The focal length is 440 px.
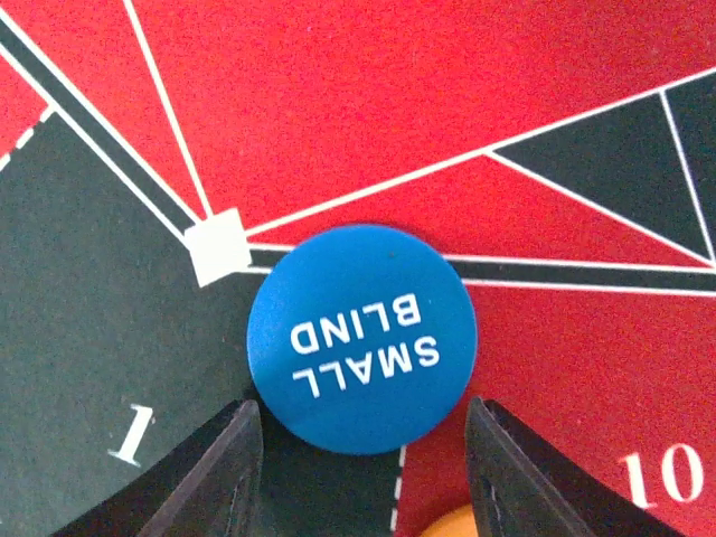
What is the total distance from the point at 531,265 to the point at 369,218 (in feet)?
0.121

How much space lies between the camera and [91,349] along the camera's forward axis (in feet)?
0.309

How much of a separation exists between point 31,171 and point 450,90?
9.0 cm

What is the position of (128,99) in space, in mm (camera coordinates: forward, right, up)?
(91, -48, 36)

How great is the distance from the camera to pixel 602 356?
97mm

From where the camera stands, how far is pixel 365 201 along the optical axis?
0.093 meters

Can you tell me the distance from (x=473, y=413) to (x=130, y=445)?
0.247 feet

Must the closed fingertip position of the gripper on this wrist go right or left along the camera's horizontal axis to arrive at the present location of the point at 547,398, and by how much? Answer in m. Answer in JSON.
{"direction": "right", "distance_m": 0.041}

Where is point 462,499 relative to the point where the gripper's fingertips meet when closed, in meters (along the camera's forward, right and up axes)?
(0.003, 0.023, -0.018)

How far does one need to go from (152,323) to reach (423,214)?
0.207 ft

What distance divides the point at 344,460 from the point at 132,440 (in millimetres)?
47

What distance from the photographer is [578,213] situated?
0.094m

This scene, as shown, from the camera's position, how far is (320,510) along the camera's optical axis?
0.098 meters

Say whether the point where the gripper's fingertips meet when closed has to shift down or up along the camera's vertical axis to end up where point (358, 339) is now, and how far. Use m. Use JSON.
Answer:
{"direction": "up", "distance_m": 0.020}

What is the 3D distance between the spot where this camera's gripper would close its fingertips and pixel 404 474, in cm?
1.5

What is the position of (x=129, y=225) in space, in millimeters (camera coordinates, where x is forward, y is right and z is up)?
(93, -48, 9)

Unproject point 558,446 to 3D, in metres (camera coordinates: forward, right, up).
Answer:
(0.098, 0.046, -0.040)

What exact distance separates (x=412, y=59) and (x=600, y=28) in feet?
0.134

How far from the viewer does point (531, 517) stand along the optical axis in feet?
0.208

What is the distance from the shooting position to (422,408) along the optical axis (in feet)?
0.302

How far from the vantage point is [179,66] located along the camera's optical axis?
0.091 meters

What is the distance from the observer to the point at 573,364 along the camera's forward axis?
0.097 m
